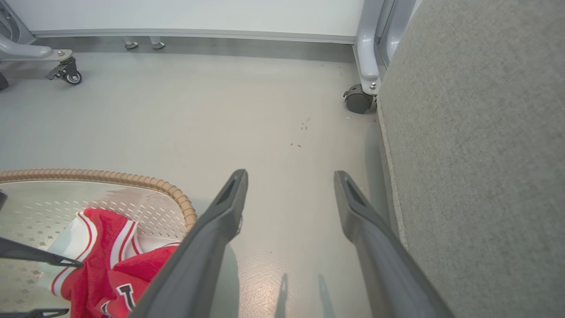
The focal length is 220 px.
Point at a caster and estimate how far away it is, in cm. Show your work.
Position in the image: (358, 98)
Edges: (348, 90), (367, 109)
Size in pixels = √((367 − 348)² + (109 − 90)²) = 27 px
True size ≈ 5.8 cm
Depth = focal length × true size / size in pixels = 220 × 5.8 / 27 = 47.3 cm
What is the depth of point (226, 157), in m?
0.417
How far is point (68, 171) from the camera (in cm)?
22.3
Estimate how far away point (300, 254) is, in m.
0.318
